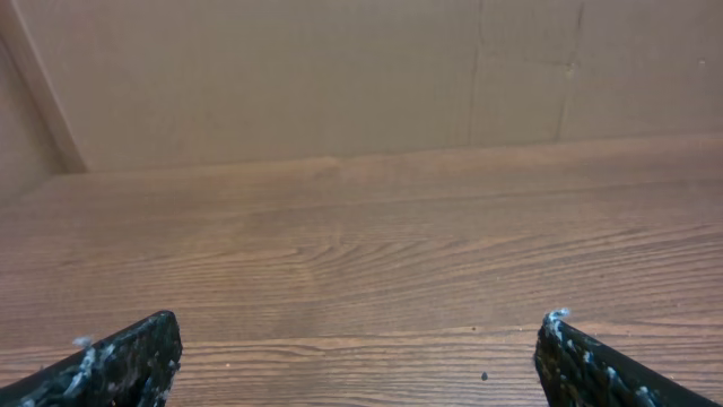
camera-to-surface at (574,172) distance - 0.510 m.
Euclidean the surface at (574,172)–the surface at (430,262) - 0.287 m.
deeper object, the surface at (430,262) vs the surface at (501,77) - The surface at (501,77).
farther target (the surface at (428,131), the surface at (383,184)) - The surface at (428,131).
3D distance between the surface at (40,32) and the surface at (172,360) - 0.679 m.
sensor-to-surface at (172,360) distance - 0.092 m.
